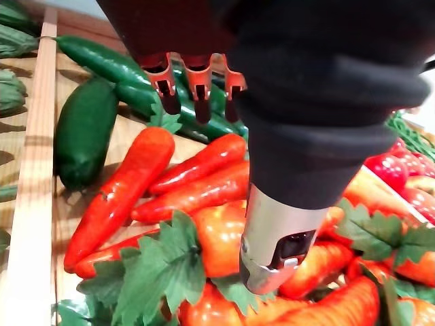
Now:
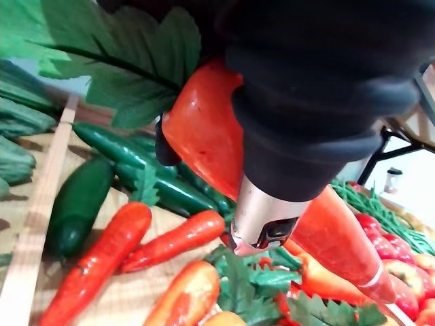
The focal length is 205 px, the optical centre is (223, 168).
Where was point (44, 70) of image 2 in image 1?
out of view
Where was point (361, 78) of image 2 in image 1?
on the gripper
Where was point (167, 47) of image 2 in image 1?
out of view
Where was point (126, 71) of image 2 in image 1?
out of view
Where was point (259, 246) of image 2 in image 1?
on the gripper
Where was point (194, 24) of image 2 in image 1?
out of view
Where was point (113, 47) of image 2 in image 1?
out of view
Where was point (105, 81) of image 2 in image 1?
out of view
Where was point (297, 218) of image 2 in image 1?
on the gripper
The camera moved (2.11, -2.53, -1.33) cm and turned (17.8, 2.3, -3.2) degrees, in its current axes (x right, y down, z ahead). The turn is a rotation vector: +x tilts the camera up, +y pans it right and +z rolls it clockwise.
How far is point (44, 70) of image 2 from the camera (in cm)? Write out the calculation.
Match in image 1: out of view, so can't triangulate
Estimated depth ≈ 9.3 cm
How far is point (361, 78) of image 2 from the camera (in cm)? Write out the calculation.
Match in image 1: it moves with the camera, so can't triangulate
Estimated depth ≈ 4.4 cm
